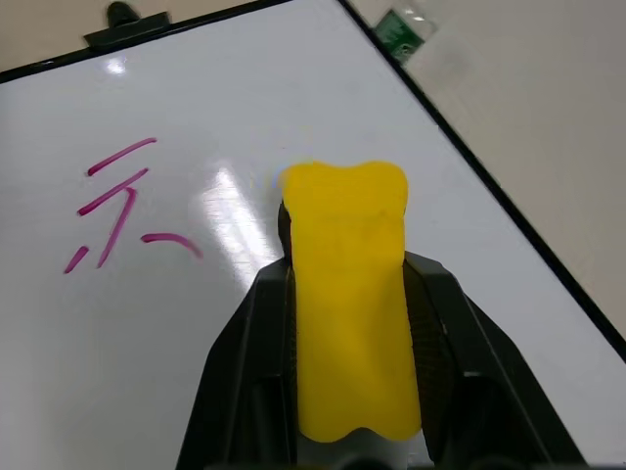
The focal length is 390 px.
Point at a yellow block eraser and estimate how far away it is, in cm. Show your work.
Location: (349, 313)
Edges: (344, 167), (358, 428)
Apparent size = √((358 - 344)² + (428 - 167)²) = 261 px
Actual size ≈ 6.1 cm
Distance from the camera = focal length · actual size / apparent size = 390 · 6.1 / 261 = 9.1 cm
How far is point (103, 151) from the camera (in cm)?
12.0
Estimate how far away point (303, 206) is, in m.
0.095
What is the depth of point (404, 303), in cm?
8.7
